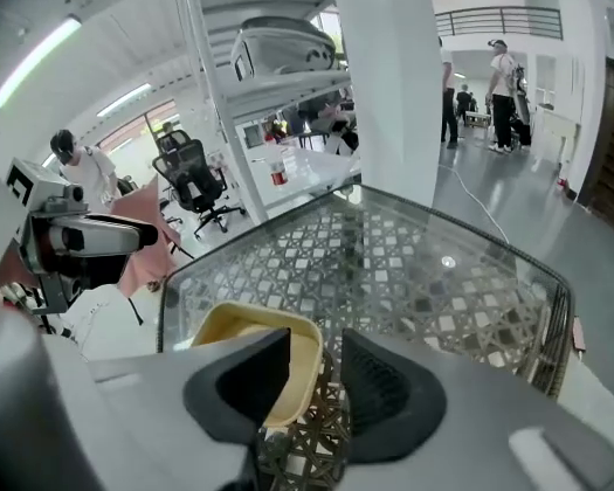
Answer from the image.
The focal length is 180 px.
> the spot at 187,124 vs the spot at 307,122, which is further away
The spot at 187,124
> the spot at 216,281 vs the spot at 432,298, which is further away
The spot at 216,281
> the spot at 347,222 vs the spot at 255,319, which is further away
The spot at 347,222
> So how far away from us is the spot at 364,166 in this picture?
24.3 inches
